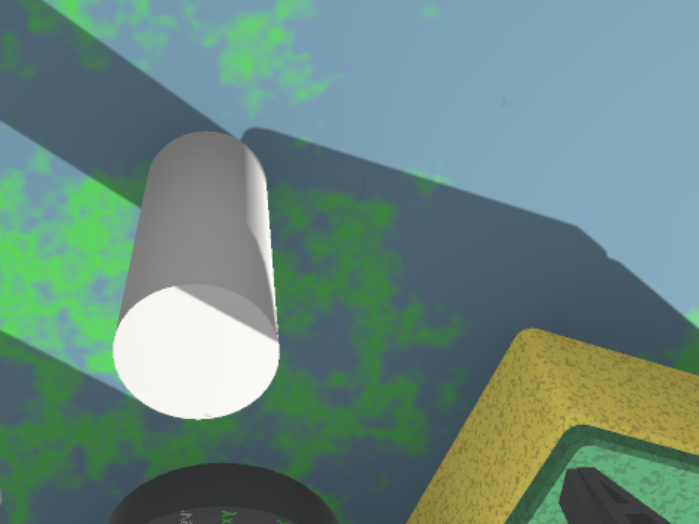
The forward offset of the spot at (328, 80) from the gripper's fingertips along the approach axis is 2.4 inches.
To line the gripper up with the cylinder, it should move 0.5 inches left and 1.5 inches up.
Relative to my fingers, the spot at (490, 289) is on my right.
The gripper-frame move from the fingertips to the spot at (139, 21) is 1.0 inches left, 2.5 inches up and 2.4 inches forward.
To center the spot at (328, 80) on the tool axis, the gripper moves 0.5 inches right and 2.0 inches up.
